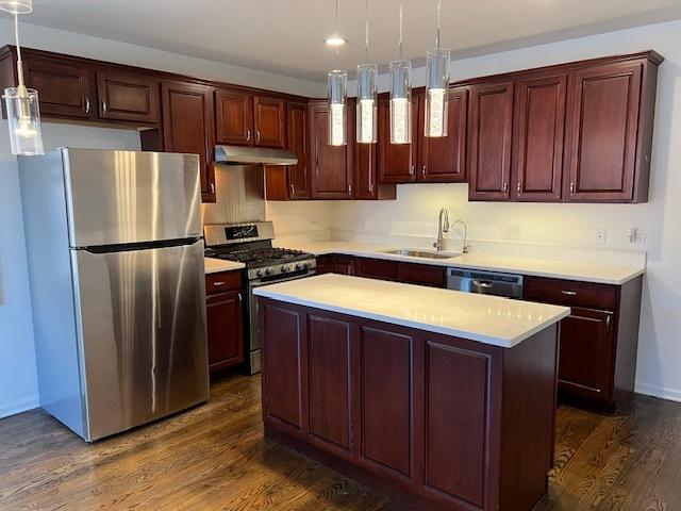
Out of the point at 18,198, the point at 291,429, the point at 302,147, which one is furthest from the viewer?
the point at 302,147

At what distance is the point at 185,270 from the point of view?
3.27 m

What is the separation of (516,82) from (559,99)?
0.35m

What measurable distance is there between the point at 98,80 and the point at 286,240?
2266 millimetres

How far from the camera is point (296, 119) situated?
4602 millimetres

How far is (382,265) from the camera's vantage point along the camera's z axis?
170 inches

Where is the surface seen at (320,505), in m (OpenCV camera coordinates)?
(-0.09, 1.18, 2.38)

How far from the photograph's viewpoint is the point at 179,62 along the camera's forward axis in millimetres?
4035

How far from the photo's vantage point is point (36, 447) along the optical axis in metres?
2.94

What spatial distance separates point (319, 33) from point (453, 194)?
1840 mm

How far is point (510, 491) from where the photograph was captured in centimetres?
207

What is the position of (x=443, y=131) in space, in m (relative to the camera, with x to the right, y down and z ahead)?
(0.41, -0.49, 1.99)

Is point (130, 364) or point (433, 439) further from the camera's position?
point (130, 364)

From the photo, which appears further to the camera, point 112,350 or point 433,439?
point 112,350

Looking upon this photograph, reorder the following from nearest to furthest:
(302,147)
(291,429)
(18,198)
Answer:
(291,429)
(18,198)
(302,147)

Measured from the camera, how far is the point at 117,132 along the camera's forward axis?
146 inches

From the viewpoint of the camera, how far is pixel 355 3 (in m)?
2.87

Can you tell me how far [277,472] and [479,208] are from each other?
2.75m

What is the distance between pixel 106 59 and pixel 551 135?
322 centimetres

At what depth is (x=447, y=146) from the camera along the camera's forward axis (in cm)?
412

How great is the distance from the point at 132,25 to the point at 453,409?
120 inches

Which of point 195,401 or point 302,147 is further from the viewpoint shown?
point 302,147

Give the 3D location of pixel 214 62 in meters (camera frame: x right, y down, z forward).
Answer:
(-1.07, -1.64, 4.25)
